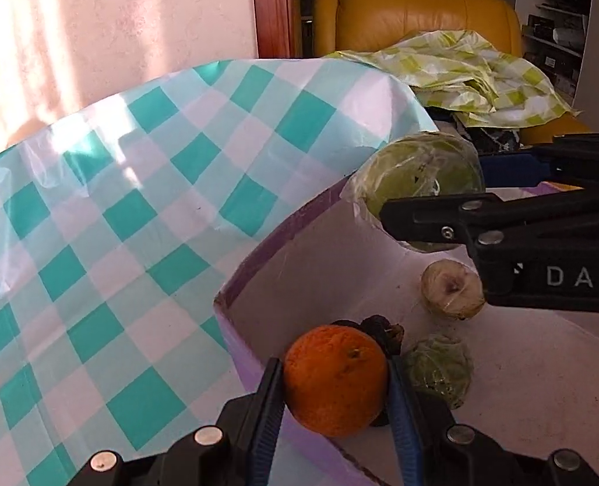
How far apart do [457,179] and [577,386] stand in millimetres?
231

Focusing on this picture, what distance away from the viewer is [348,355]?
0.102 meters

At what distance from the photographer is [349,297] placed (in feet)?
0.983

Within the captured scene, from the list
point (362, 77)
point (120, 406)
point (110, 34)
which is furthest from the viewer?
point (110, 34)

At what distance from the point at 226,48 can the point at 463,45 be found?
2.724 ft

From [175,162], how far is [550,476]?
47.4 cm

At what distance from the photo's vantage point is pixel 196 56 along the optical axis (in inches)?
25.51

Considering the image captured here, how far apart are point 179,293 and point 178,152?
205 mm

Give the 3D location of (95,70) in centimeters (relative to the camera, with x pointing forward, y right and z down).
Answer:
(65.2, -46.9, -40.0)

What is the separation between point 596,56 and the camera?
1.252 metres

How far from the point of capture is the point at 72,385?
262 millimetres

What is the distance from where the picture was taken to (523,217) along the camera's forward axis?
9.0 centimetres

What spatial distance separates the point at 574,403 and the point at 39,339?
516mm

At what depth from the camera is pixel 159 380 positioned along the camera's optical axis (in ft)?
0.871

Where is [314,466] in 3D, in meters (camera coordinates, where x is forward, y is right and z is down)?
(0.204, 0.007, 0.147)

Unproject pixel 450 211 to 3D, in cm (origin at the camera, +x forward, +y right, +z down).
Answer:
(11.9, 5.3, -1.2)

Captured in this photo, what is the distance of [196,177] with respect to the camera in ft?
1.419

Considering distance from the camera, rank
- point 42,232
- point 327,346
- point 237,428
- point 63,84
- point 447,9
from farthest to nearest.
point 447,9 > point 63,84 > point 42,232 > point 327,346 > point 237,428

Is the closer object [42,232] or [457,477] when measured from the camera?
[457,477]

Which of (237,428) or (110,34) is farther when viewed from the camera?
(110,34)

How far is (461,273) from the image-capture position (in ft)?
0.942

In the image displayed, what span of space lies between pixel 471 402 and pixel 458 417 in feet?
0.054

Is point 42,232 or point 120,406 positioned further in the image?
point 42,232
